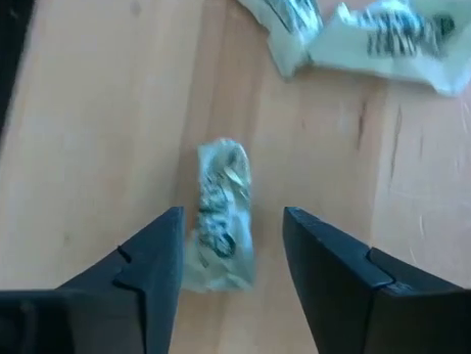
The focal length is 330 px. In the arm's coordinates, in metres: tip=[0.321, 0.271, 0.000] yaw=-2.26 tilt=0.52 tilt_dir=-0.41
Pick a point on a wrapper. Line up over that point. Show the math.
Wrapper: pixel (219, 255)
Where the gripper would land: (241, 224)
Gap right in the picture ≈ -0.007 m
Gap up in the picture ≈ -0.009 m
Picture right, in the arm's axes = (cos(yaw), sin(yaw)) = (cos(-2.26), sin(-2.26)) = (-0.636, -0.772)
Picture up, in the arm's axes = (-sin(yaw), cos(yaw)) = (0.772, -0.636)
Move = gap right × picture right + gap up × picture up = -0.007 × (-0.636, -0.772) + (-0.009) × (0.772, -0.636) = (-0.002, 0.011) m
New position = tip + move = (0.321, 0.271) + (-0.002, 0.011) = (0.319, 0.282) m
Distance to move = √((-0.002)² + 0.011²) = 0.011 m
Lined up before moving (within 0.02 m)? 0.011 < 0.02, so yes
